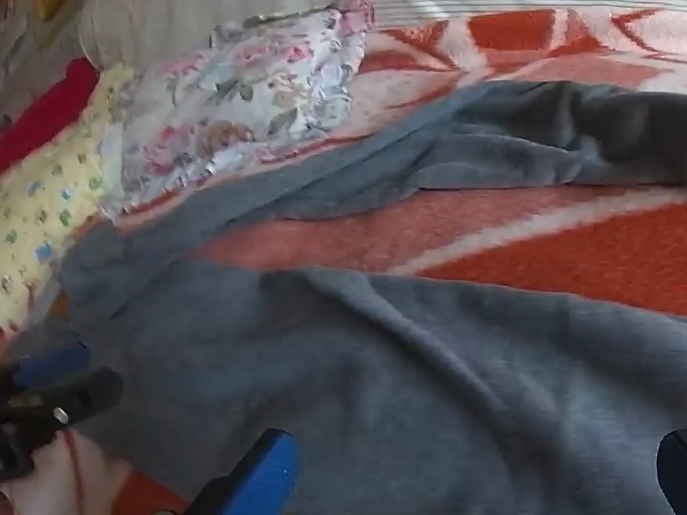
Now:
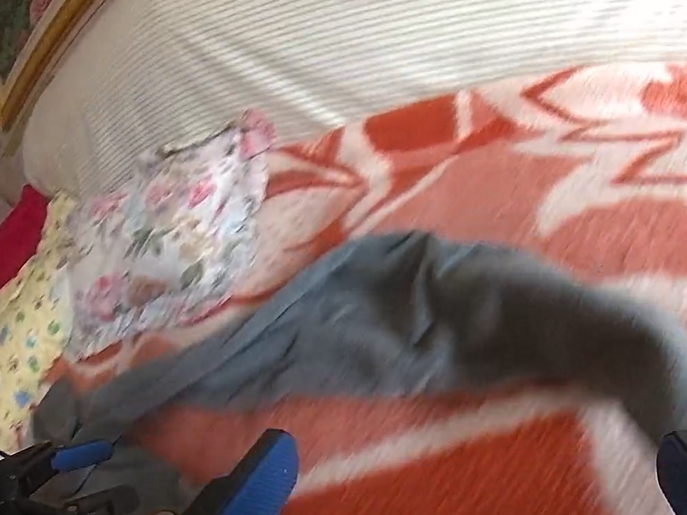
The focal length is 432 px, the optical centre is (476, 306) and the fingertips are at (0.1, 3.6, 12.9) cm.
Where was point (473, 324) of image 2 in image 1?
[621, 131]
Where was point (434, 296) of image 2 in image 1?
[577, 117]
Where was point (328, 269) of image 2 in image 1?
[453, 108]
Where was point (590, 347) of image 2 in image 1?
out of view
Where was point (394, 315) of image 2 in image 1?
[533, 133]
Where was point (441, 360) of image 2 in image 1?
[589, 157]
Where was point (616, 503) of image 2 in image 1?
out of view
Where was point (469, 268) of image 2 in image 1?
[615, 96]
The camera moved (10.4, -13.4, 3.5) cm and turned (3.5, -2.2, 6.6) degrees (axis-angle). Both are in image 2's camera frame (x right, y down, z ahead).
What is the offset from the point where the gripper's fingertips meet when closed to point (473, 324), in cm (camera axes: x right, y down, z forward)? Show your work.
In image 1: (621, 131)
Lens distortion: too large to triangulate
Depth by eye ≈ 25.7 cm
Right of the camera = (x - centre x) · depth / focal length = (473 - 476) · 25.7 / 432 = -0.2 cm
Down from the camera = (y - centre y) · depth / focal length = (324 - 306) · 25.7 / 432 = 1.1 cm
From the fingertips = (right, down, depth) - fingertips = (-0.2, 1.1, 25.7) - (0.1, 3.6, 12.9) = (-0.3, -2.5, 12.8) cm
Between the fingers? no
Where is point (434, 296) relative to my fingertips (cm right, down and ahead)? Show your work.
In image 1: (577, 117)
Lens distortion: too large to triangulate
Depth by eye ≈ 28.1 cm
Right of the camera = (x - centre x) · depth / focal length = (434 - 476) · 28.1 / 432 = -2.7 cm
Down from the camera = (y - centre y) · depth / focal length = (296 - 306) · 28.1 / 432 = -0.7 cm
From the fingertips = (right, down, depth) - fingertips = (-2.7, -0.7, 28.1) - (0.1, 3.6, 12.9) = (-2.8, -4.3, 15.2) cm
Between the fingers? no
